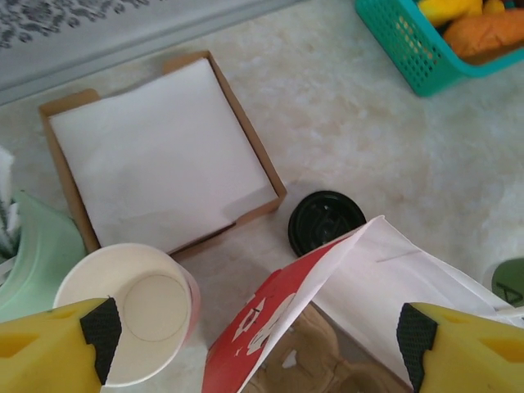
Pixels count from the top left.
lateral correction for the mint-green cup at (33,254) (cm; use signs: + is right):
-15.8
range to the loose black lid at (326,221) from gripper tips (cm):
29.7
the mint-green cup at (33,254) depth along approach from the jaw tips (cm):
11.4
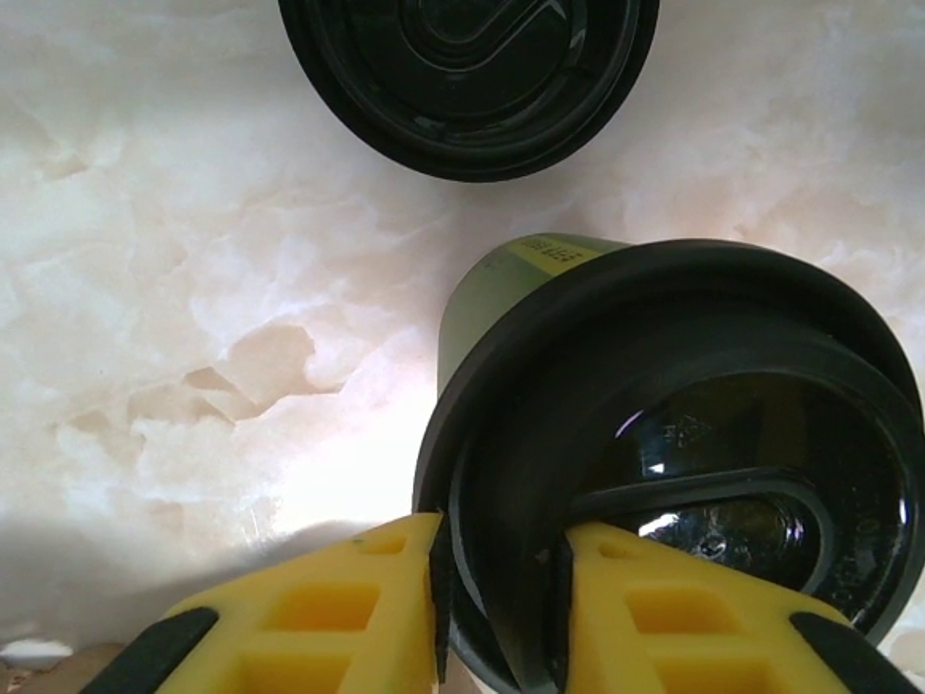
lateral correction for the lid at (716,393) (cm; positive means right):
3.0
the lid at (716,393) depth along approach from the jaw tips (cm):
0.6
